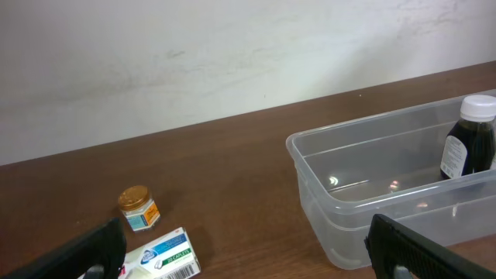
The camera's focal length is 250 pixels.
Suppose a bug flipped the camera feed horizontally. Would the white cap at x=477, y=111 then show up to the right or left of the jar? Answer in JSON.
Answer:
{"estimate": "left"}
Sweeping your eyes across the image from right to left, which do you reach first, the white cap at x=477, y=111 or the jar? Answer in JSON.
Answer:
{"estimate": "the white cap"}
From which side should air be blown at the container at x=367, y=159 to move it toward the photo's middle, right or left? Answer in JSON.
Answer:
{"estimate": "right"}
Sorting detections by x ascending, would the container at x=367, y=159 come before or after an object sitting exactly at the image centre? Answer in JSON.
Answer:
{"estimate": "after"}
